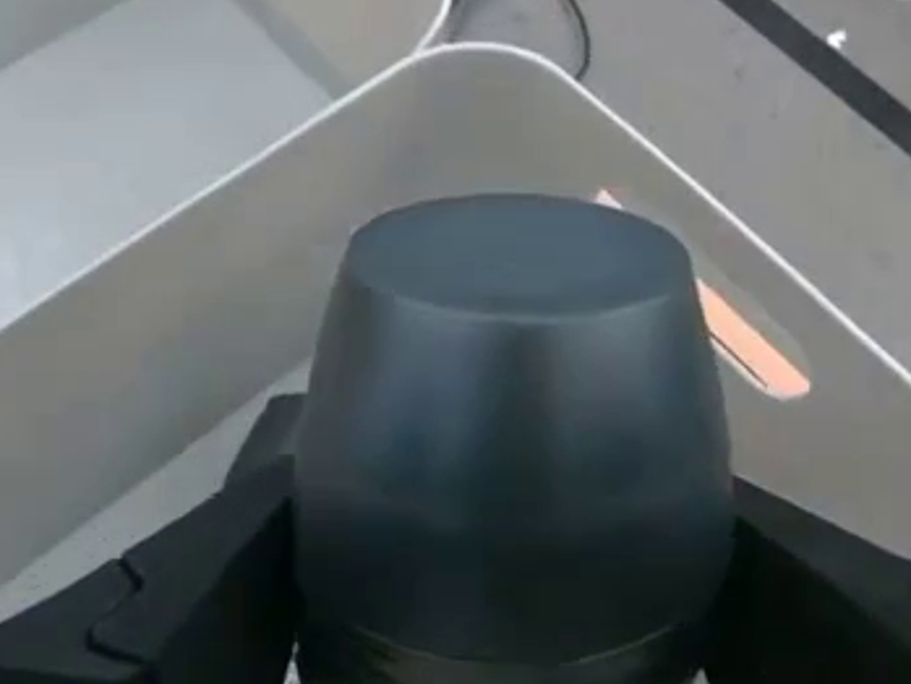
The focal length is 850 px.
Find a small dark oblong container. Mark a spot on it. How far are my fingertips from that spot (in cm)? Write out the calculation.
Where the fingertips would meet: at (508, 477), depth ≈ 10.9 cm
Small dark oblong container: at (518, 518), depth ≈ 7.5 cm
Forward = object depth − fingertip depth = 7.5 − 10.9 = -3.4 cm
Right of the fingertips ≈ -0.2 cm
Down from the fingertips ≈ -0.2 cm
Straight-line distance = √(forward² + right² + down²) = √((-3.4)² + (-0.2)² + (-0.2)²) = 3.4 cm
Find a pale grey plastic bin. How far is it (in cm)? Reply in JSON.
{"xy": [53, 447], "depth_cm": 16.4}
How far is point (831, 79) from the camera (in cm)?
140.5
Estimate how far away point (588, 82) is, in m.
1.379
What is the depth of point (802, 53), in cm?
142.4
